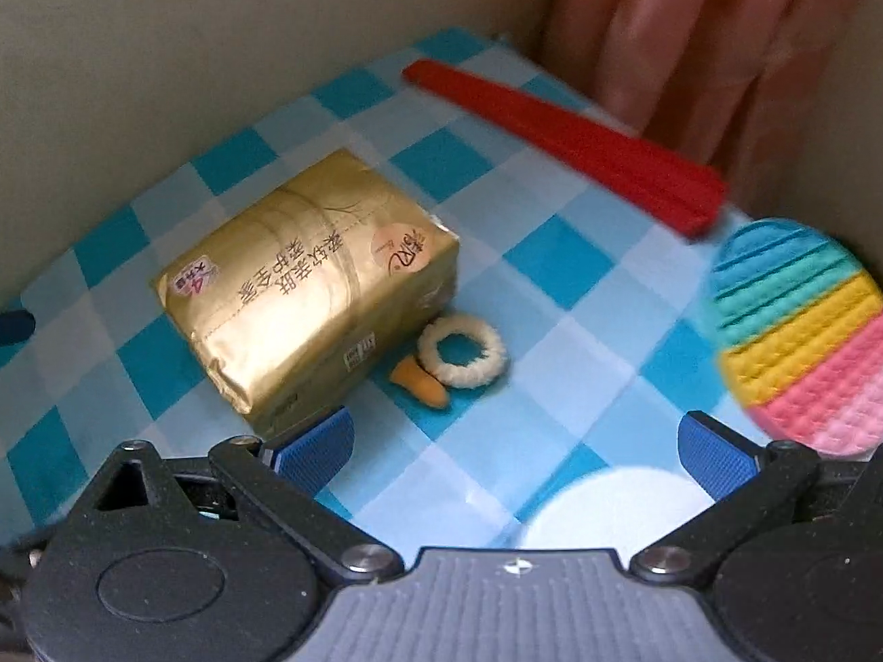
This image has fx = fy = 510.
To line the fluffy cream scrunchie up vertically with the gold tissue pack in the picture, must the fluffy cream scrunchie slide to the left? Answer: yes
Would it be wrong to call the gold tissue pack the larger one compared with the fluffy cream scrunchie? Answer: no
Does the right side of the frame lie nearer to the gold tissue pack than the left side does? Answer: no
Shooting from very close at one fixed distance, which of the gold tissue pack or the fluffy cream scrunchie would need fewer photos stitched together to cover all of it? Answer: the fluffy cream scrunchie
